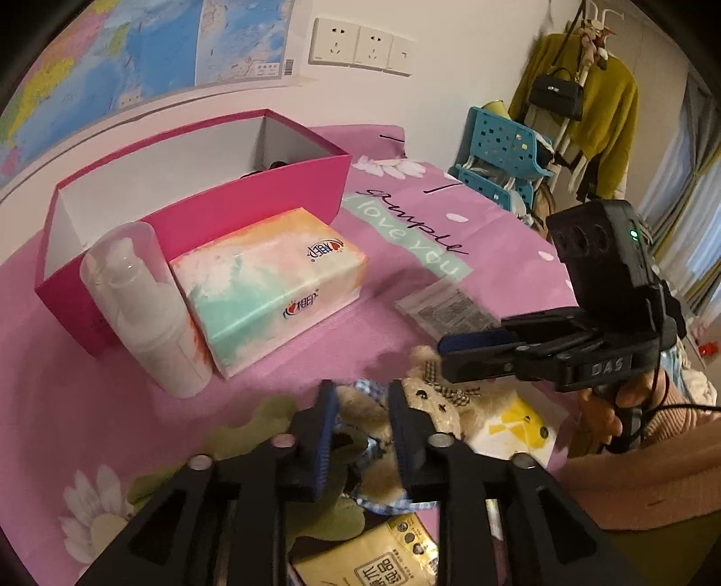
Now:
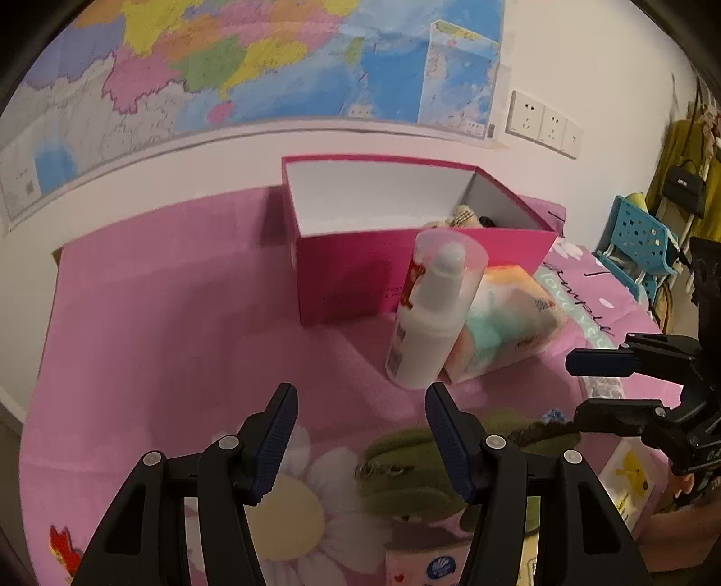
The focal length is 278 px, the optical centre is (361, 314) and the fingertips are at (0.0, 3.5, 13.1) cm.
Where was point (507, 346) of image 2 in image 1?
[264, 322]
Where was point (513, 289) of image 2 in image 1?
[276, 242]
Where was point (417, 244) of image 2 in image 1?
[87, 259]
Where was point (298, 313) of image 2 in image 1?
[83, 348]
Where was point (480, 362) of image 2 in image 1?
[235, 351]
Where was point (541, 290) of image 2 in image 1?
[328, 229]
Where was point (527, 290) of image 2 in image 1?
[299, 238]
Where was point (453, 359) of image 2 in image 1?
[212, 354]
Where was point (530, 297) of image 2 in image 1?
[302, 245]
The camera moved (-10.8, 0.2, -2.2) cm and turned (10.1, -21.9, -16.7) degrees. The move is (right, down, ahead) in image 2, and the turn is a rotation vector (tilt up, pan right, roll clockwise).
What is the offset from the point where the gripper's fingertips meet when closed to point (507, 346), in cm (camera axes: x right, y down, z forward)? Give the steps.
In image 1: (264, 322)
Lens distortion: too large to triangulate
Depth: about 18.8 cm
Right of the camera: about 11.1 cm
Down from the camera: about 2.4 cm
Offset = (right, down, depth) - fingertips = (11.1, 2.4, 18.8) - (0.0, 3.5, 13.1) = (11.1, -1.1, 5.7) cm
Would closing now pinch that exact spot? no
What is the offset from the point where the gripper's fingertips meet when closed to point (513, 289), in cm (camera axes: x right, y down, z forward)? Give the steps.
In image 1: (276, 242)
Lens distortion: too large to triangulate
Depth: about 21.2 cm
Right of the camera: about 13.0 cm
Down from the camera: about -2.1 cm
Offset = (right, down, depth) - fingertips = (13.0, -2.1, 21.2) - (0.0, 3.5, 13.1) = (13.0, -5.6, 8.1) cm
Would closing now pinch that exact spot? no
